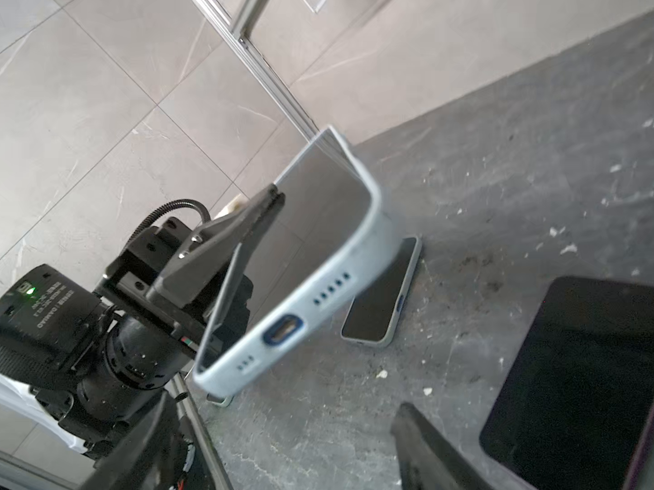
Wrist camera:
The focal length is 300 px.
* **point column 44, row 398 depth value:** 0.208 meters
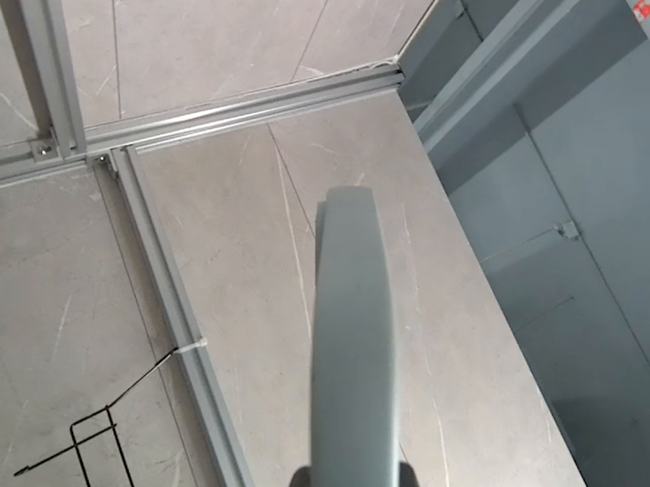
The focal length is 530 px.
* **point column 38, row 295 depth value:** 0.654 meters
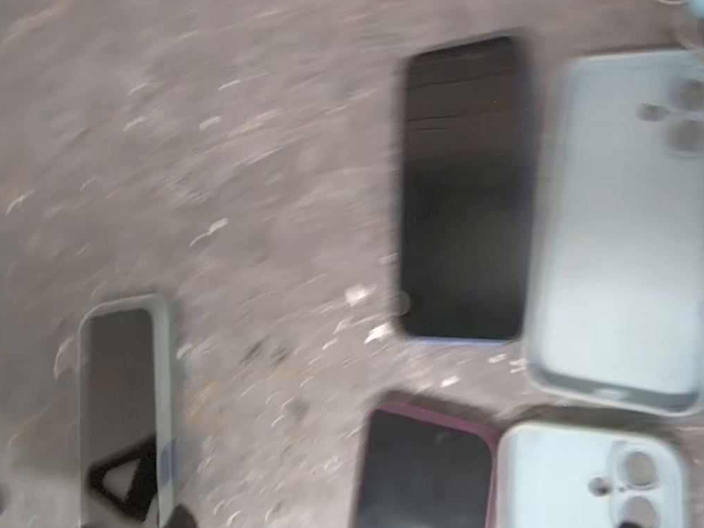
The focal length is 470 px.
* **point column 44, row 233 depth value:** 0.404 meters
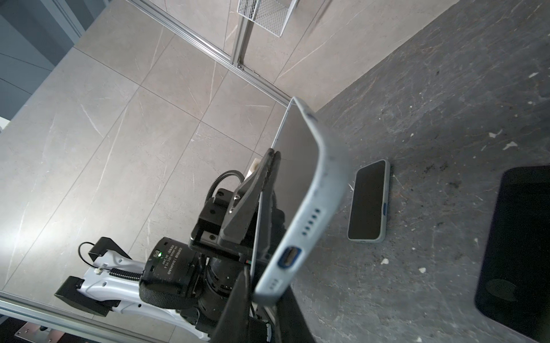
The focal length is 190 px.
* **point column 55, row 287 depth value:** 0.591 meters
